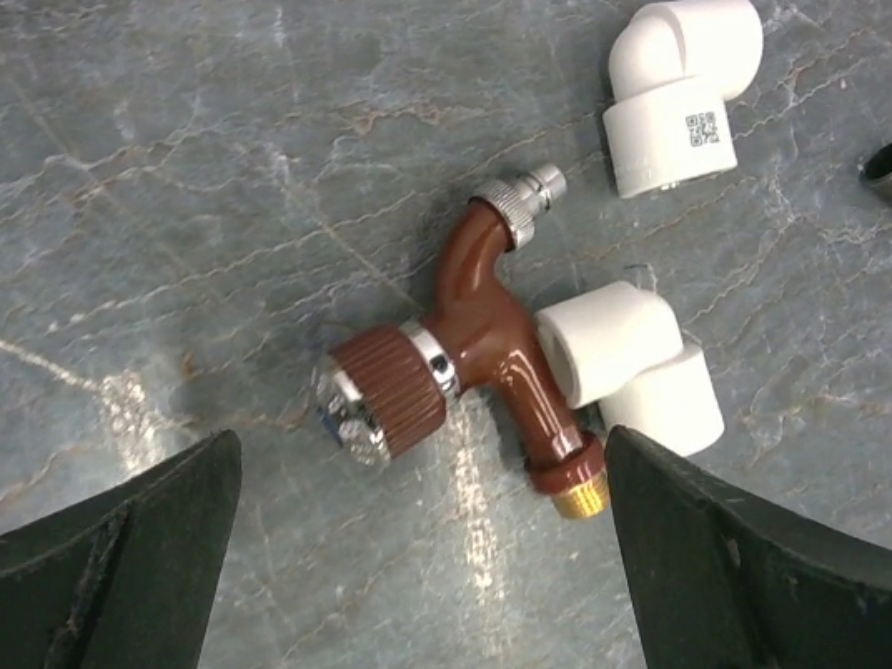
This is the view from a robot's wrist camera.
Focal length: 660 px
(1) To move the white elbow fitting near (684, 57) off the picture by the shortest route, should it be slid left or right?
Solution: Right
(2) Suppose the reddish-brown faucet is dragged straight away from the white elbow fitting. Which way does it move in the camera's view, left or right?
Solution: Left
(3) Moving your eyes downward from the top of the picture, which do you hit first: the reddish-brown faucet or the white elbow fitting?
Solution: The white elbow fitting
